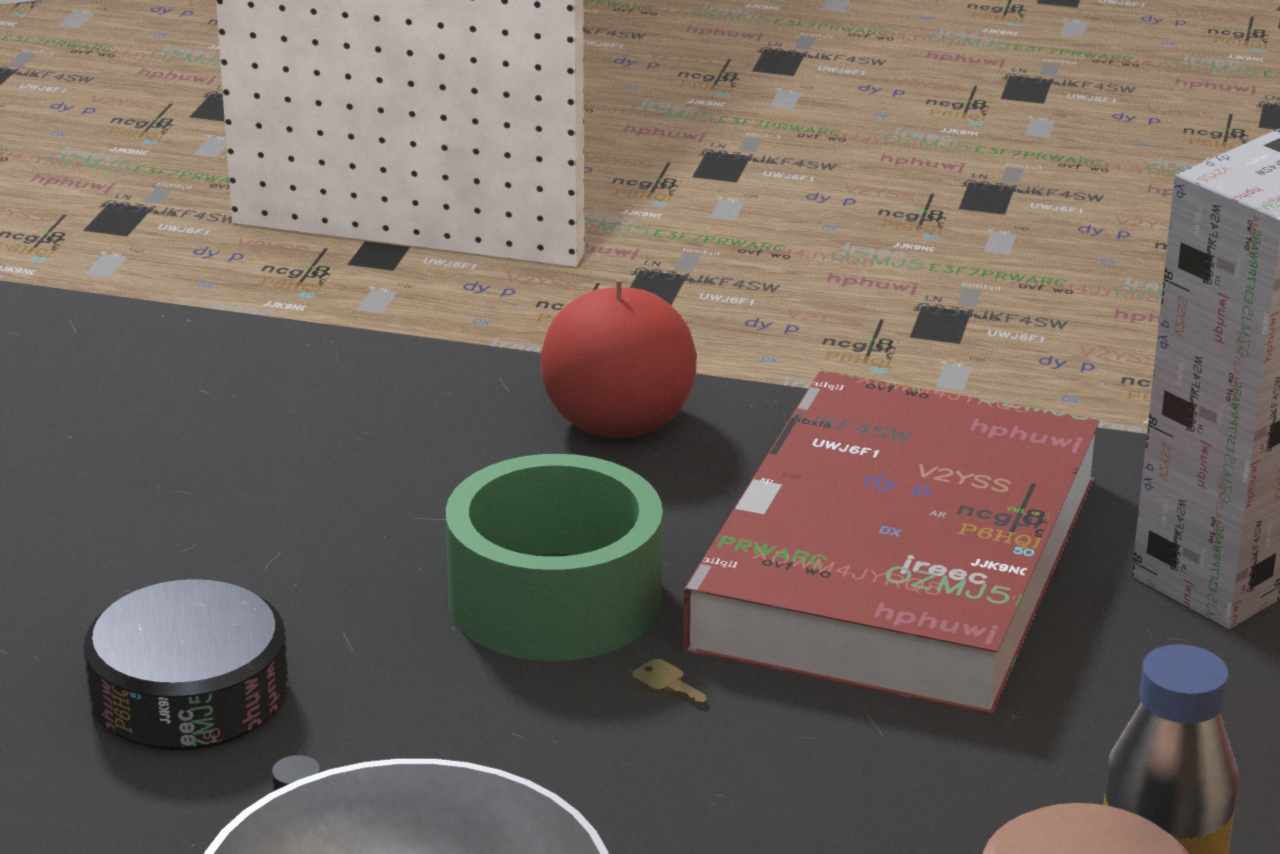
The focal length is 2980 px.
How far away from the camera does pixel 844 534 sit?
4.385ft

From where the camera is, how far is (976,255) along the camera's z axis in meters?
3.600

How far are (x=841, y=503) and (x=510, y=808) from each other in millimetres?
274

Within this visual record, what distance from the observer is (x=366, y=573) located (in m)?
1.368

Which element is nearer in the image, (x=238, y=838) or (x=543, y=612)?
(x=238, y=838)

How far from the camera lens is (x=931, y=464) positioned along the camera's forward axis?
138.9cm

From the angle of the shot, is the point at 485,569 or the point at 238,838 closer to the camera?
the point at 238,838

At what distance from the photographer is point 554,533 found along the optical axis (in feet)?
4.518

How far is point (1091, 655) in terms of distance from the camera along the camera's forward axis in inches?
51.76

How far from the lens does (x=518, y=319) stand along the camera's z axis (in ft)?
11.338

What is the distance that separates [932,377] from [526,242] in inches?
21.21

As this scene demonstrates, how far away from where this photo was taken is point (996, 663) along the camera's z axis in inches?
50.07

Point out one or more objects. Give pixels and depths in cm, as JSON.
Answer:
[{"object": "bottle", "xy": [1178, 751], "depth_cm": 105.7}, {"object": "can", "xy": [186, 664], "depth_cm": 124.5}]

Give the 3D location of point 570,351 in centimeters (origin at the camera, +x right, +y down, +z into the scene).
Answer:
(-3.4, -3.6, 143.6)

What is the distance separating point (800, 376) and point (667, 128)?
67.0 centimetres

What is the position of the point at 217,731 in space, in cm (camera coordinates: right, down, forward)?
(-17.7, 12.7, 124.6)

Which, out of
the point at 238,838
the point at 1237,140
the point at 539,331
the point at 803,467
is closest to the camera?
the point at 238,838

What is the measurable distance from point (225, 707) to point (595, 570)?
17.0 cm
